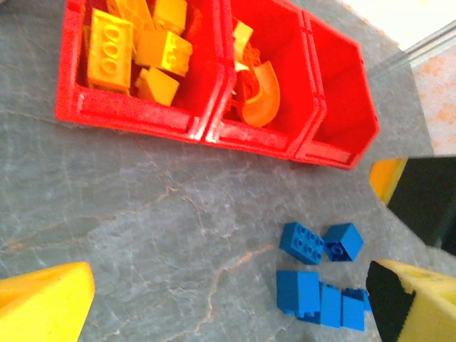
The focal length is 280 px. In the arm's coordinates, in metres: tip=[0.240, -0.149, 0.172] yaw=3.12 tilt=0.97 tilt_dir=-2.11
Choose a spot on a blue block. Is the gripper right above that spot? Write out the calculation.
Blue block: pixel (300, 242)
Where the gripper would land: (111, 274)
Error right in the picture ~ 0.193 m
Error up in the picture ~ 0.031 m
Picture right, in the arm's axes = (cos(yaw), sin(yaw)) = (cos(3.12), sin(3.12)) = (-1.000, 0.022)
Picture up, in the arm's axes = (-sin(yaw), cos(yaw)) = (-0.022, -1.000)
Move = error right * picture right + error up * picture up = 0.193 * (-1.000, 0.022) + 0.031 * (-0.022, -1.000) = (-0.194, -0.027) m
New position = tip + move = (0.240, -0.149) + (-0.194, -0.027) = (0.046, -0.176) m
Distance to move = sqrt((-0.194)**2 + (-0.027)**2) = 0.196 m
Lined up (within 0.02 m)? 0.196 >= 0.02, so no
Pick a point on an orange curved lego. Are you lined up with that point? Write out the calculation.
Orange curved lego: pixel (260, 110)
Where the gripper would land: (111, 274)
Error right in the picture ~ 0.130 m
Error up in the picture ~ 0.172 m
Picture right, in the arm's axes = (cos(yaw), sin(yaw)) = (cos(3.12), sin(3.12)) = (-1.000, 0.022)
Picture up, in the arm's axes = (-sin(yaw), cos(yaw)) = (-0.022, -1.000)
Move = error right * picture right + error up * picture up = 0.130 * (-1.000, 0.022) + 0.172 * (-0.022, -1.000) = (-0.134, -0.169) m
New position = tip + move = (0.240, -0.149) + (-0.134, -0.169) = (0.106, -0.318) m
Distance to move = sqrt((-0.134)**2 + (-0.169)**2) = 0.216 m
Lined up (within 0.02 m)? 0.216 >= 0.02, so no
